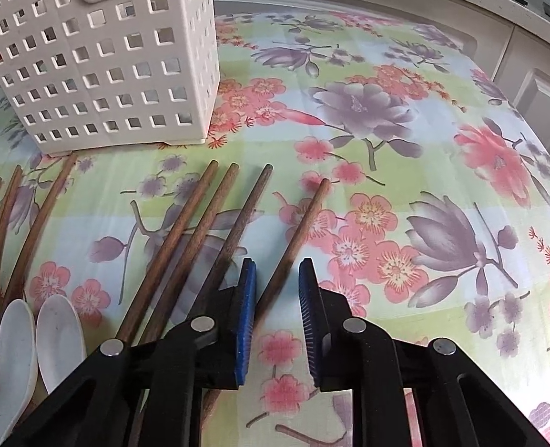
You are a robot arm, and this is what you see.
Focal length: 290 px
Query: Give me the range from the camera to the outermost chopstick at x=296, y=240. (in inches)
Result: 6
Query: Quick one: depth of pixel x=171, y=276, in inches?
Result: 5
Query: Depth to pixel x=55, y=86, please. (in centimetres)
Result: 13
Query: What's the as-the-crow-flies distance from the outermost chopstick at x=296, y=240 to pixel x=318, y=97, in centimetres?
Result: 12
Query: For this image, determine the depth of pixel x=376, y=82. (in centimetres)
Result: 23
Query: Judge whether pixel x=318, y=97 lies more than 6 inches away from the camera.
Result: Yes
